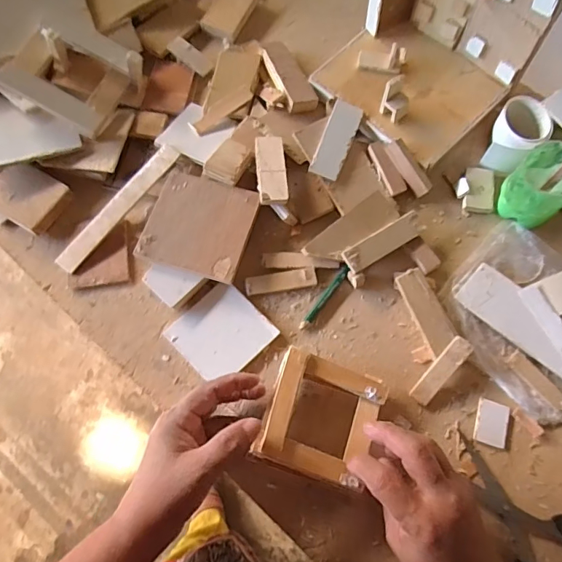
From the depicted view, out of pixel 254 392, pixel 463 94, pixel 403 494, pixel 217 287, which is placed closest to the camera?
pixel 403 494

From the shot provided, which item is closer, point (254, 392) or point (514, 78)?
point (254, 392)

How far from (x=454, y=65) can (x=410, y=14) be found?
0.256ft

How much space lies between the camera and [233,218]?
45.4 centimetres

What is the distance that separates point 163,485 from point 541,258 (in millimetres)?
405

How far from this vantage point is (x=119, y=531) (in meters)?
0.32

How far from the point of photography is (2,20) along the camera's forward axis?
48.2 centimetres

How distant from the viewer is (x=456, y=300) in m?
0.44

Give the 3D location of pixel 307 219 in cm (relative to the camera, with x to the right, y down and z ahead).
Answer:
(2.8, -6.4, 47.2)

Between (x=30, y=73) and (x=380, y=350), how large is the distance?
1.491ft

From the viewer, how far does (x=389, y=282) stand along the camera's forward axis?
45.3 cm

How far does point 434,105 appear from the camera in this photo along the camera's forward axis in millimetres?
493

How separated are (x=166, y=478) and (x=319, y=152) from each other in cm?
33.7

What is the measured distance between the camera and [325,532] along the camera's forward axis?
1.275 ft

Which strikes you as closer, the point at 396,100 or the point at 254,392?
the point at 254,392

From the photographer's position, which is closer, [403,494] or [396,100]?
[403,494]

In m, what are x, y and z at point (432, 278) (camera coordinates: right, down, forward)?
(0.153, -0.003, 0.460)

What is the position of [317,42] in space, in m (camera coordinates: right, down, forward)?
(0.045, -0.289, 0.552)

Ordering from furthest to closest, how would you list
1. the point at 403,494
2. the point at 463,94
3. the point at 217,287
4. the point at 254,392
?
1. the point at 463,94
2. the point at 217,287
3. the point at 254,392
4. the point at 403,494

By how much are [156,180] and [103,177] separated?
0.06 metres

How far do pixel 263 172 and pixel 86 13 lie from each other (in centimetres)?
29.3

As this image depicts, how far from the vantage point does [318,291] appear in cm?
45.5

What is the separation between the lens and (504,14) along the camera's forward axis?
0.44m
